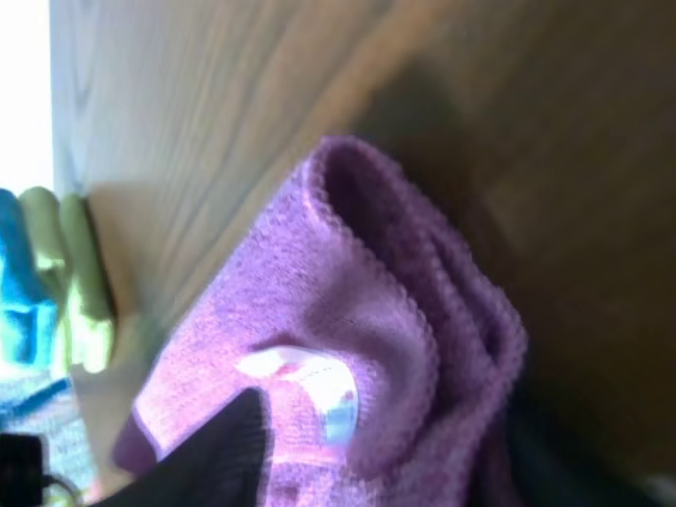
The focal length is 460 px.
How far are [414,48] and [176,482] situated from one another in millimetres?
87

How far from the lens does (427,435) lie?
83 mm

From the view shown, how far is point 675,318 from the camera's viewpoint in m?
0.06

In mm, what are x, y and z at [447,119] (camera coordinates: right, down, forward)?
(22, -27, 90)

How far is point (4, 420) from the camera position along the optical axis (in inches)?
41.06

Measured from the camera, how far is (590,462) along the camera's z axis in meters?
0.06

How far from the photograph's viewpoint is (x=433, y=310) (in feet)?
0.28

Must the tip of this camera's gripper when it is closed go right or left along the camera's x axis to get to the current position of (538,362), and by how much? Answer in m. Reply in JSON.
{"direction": "right", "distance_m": 0.031}

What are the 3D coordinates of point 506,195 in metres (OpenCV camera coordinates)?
(0.031, -0.011, 0.082)

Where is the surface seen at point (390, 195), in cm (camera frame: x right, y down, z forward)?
(1.1, -1.2, 9.1)

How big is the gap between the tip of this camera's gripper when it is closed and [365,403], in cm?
0.7

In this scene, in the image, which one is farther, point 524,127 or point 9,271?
point 9,271

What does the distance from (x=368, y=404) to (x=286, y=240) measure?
0.134ft

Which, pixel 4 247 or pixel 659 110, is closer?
pixel 659 110

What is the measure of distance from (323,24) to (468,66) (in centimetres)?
4.8

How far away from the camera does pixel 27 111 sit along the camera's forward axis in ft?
1.70

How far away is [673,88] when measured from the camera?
0.06 m

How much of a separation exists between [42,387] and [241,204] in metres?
1.17

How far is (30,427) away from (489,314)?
125.3cm

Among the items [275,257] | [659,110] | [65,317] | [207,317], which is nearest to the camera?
[659,110]

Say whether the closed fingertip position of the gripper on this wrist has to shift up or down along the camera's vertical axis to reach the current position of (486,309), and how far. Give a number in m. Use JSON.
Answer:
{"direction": "up", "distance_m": 0.024}

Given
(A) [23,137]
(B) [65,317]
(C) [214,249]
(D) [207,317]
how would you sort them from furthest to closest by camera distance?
(A) [23,137], (B) [65,317], (C) [214,249], (D) [207,317]

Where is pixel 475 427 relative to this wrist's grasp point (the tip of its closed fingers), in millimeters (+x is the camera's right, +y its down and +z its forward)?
(16, -5, -18)

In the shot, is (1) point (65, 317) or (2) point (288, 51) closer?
(2) point (288, 51)

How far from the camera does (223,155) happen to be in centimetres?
17.6

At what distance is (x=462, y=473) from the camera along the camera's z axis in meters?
0.07

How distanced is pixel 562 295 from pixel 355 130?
0.06m
